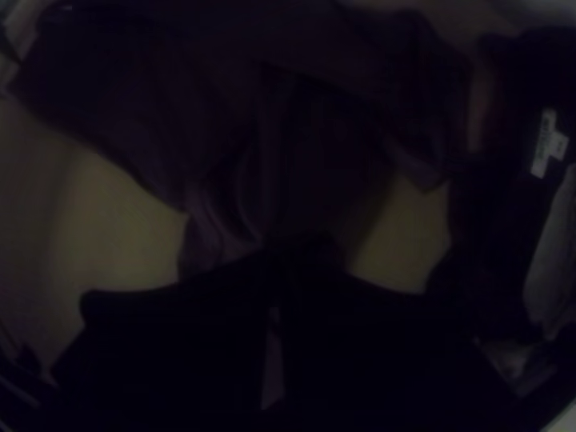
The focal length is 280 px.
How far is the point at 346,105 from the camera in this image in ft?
0.654

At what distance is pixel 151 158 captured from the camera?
0.214m

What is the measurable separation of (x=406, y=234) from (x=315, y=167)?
0.097 meters

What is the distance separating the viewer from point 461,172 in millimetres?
196

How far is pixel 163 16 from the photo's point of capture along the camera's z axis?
0.582 feet

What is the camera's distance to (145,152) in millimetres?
215

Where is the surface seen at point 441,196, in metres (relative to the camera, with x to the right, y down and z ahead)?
(0.126, -0.013, 0.201)

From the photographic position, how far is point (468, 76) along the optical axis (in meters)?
0.200

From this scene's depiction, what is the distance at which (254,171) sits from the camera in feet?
0.534

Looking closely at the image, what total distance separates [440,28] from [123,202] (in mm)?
360

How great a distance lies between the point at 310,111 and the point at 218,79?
0.232 feet

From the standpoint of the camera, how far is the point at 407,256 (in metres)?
0.202

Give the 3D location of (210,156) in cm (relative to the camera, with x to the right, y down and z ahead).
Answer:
(-5.2, -3.9, 17.6)

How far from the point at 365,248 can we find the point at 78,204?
273 mm

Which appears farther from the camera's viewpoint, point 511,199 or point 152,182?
point 152,182

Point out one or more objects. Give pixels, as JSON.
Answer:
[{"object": "t-shirt", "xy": [158, 104]}]

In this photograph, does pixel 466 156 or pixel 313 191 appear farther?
pixel 466 156

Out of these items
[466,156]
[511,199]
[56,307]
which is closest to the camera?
[511,199]
